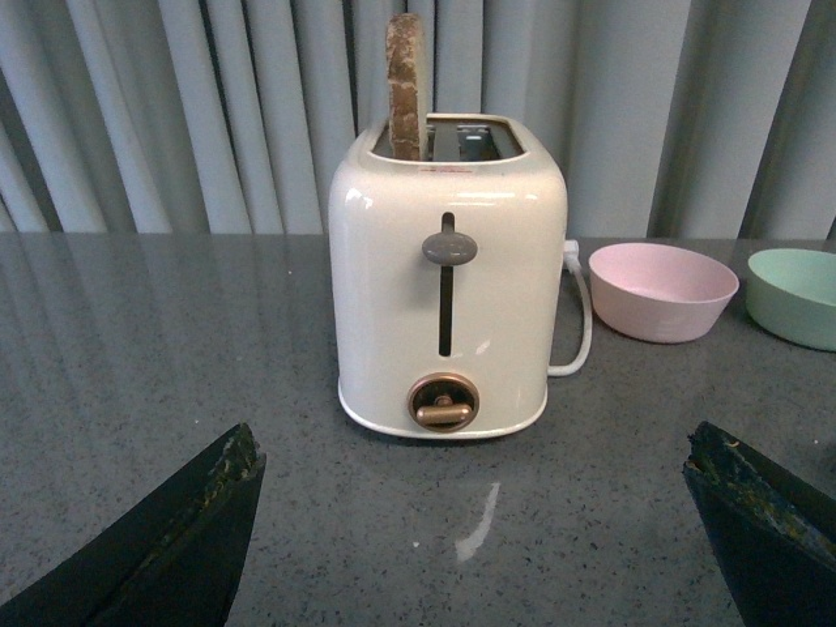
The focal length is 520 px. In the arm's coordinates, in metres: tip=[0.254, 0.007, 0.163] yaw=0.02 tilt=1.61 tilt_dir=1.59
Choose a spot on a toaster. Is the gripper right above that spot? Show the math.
Toaster: at (444, 289)
Where the gripper would land: below the picture
Error right in the picture ~ 0.005 m
Error up in the picture ~ 0.149 m
Picture right, in the arm's axes = (cos(yaw), sin(yaw)) = (cos(0.02), sin(0.02)) = (1.000, 0.020)
Picture up, in the arm's axes = (-sin(yaw), cos(yaw)) = (-0.020, 1.000)
Move = error right * picture right + error up * picture up = 0.005 * (1.000, 0.020) + 0.149 * (-0.020, 1.000) = (0.002, 0.149) m
New position = tip + move = (0.254, 0.007) + (0.002, 0.149) = (0.256, 0.156) m
Length of the move = sqrt(0.002**2 + 0.149**2) = 0.149 m
Lined up (within 0.02 m)? 0.149 >= 0.02, so no
